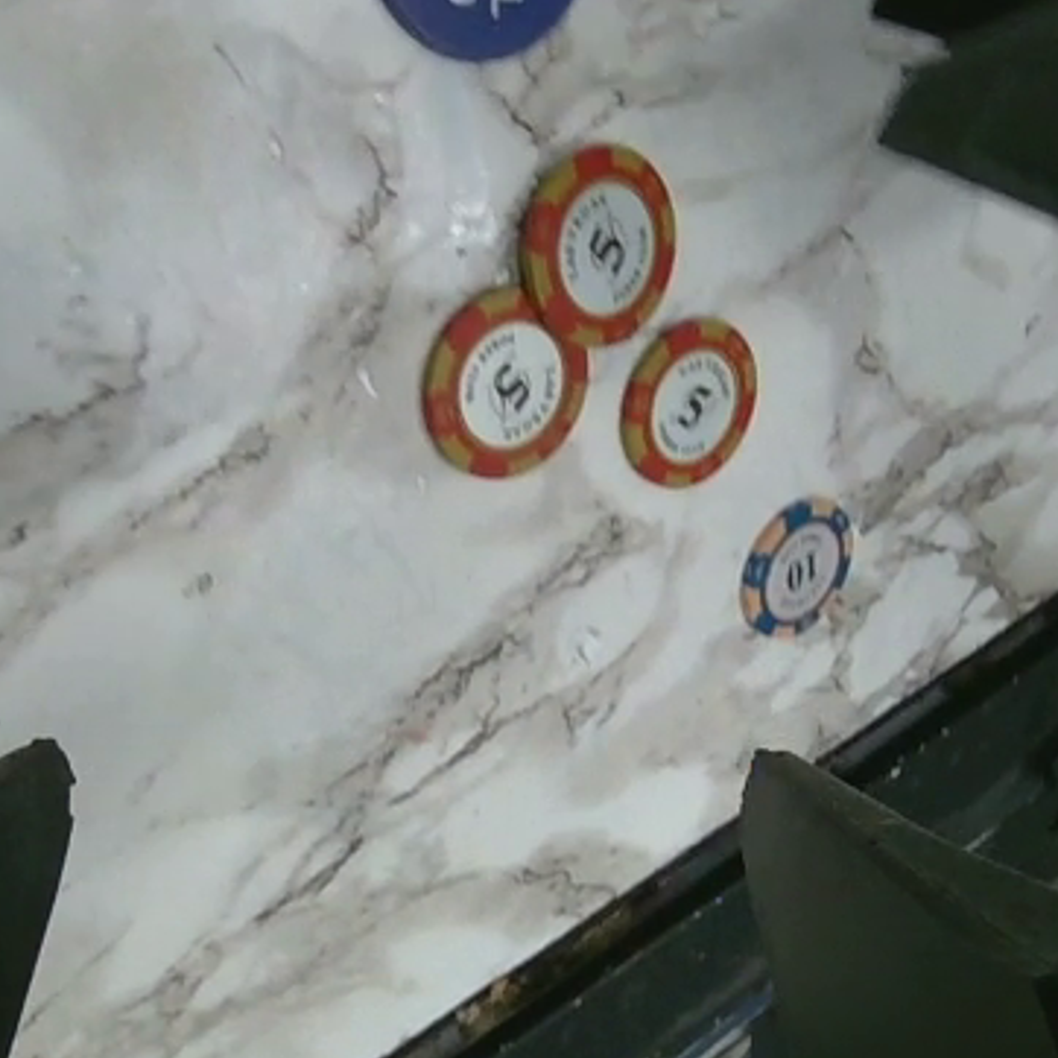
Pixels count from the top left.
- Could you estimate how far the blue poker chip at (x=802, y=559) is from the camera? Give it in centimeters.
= 31.1
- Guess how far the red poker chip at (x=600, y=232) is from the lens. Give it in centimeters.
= 23.4
